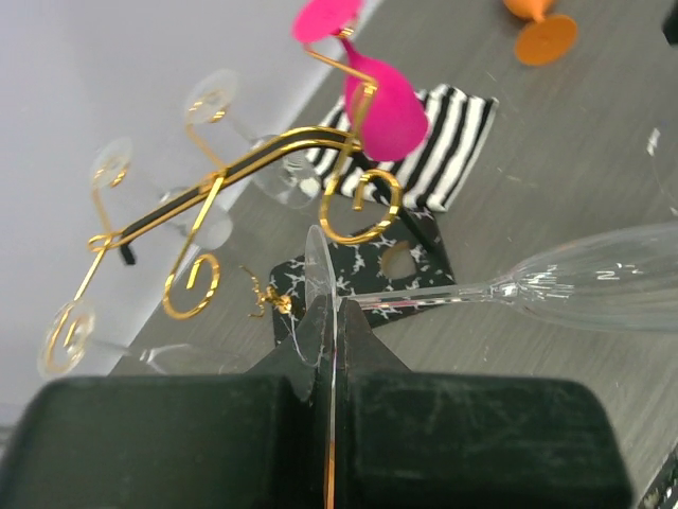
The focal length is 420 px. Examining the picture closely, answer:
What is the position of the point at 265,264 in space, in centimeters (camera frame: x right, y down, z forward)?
(-12.0, 1.3, 67.9)

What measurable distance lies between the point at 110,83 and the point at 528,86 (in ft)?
1.93

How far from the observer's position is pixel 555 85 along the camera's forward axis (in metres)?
0.55

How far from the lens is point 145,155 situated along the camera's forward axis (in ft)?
2.17

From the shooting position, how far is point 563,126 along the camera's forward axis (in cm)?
52.6

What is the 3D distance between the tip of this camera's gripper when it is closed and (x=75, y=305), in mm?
323

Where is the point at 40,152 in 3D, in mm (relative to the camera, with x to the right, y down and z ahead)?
(-408, -143, 562)

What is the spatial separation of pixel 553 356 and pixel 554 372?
1.6cm

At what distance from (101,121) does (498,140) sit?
564mm

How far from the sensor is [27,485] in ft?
0.10

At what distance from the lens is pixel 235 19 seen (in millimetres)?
664

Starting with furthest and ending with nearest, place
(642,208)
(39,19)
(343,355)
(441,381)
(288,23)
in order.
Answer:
(288,23), (39,19), (642,208), (343,355), (441,381)

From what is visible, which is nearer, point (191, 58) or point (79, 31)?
point (79, 31)

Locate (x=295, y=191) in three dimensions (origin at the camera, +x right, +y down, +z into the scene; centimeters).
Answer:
(-5.6, -8.3, 53.3)

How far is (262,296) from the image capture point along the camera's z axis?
606 mm

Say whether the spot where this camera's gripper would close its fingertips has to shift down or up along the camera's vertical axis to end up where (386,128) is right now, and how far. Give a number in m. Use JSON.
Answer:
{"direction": "up", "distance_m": 0.151}

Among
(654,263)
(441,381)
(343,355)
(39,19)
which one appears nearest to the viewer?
(441,381)

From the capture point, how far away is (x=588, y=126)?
1.673 feet

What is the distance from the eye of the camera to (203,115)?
16.06 inches

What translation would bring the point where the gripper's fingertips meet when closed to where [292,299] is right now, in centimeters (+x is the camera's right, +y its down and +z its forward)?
(-6.4, 4.5, 45.2)

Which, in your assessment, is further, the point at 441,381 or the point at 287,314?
the point at 287,314

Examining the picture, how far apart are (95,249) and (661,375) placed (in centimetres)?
55.7

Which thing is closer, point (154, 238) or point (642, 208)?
point (642, 208)

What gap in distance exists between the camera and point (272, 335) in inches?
24.26

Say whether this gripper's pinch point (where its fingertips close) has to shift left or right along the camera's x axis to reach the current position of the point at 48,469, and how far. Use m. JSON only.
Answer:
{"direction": "left", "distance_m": 0.019}

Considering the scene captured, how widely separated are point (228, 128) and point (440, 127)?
0.37 metres

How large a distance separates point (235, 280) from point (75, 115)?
0.33 meters
